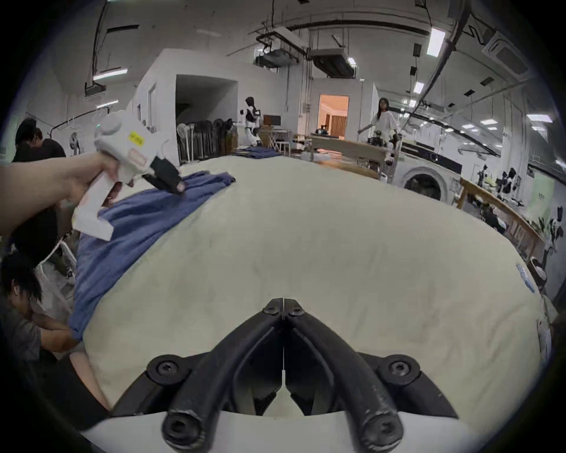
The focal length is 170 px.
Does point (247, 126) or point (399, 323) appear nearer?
point (399, 323)

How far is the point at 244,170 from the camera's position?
0.672 metres

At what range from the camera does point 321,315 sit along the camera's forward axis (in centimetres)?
17.0

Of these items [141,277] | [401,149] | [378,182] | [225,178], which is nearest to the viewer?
[141,277]

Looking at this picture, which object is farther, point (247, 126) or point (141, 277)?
point (247, 126)

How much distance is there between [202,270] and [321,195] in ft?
1.268

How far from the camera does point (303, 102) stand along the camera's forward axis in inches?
195.99

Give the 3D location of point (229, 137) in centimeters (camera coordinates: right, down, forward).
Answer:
(-153.1, -254.0, 421.6)

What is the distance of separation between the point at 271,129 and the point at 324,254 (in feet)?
17.215

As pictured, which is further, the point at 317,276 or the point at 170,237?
the point at 170,237

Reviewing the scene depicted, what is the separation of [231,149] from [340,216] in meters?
4.944

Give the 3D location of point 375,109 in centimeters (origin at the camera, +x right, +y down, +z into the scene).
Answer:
(350.9, -442.4, 470.2)

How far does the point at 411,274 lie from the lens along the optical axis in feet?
0.723

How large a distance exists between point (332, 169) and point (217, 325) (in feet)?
2.938

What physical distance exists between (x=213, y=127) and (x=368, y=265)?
5.205 m

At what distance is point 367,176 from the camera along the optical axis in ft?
4.844

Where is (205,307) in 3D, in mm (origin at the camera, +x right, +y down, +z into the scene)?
(-90, 93, 167)

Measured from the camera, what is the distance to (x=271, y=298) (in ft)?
0.615

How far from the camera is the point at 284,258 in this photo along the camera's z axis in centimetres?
24.9

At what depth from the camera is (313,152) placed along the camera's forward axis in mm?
1709

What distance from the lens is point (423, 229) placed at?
355 millimetres

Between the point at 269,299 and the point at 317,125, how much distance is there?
6.825 m

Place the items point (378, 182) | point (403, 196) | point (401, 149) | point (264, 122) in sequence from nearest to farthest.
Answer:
point (403, 196) → point (378, 182) → point (401, 149) → point (264, 122)
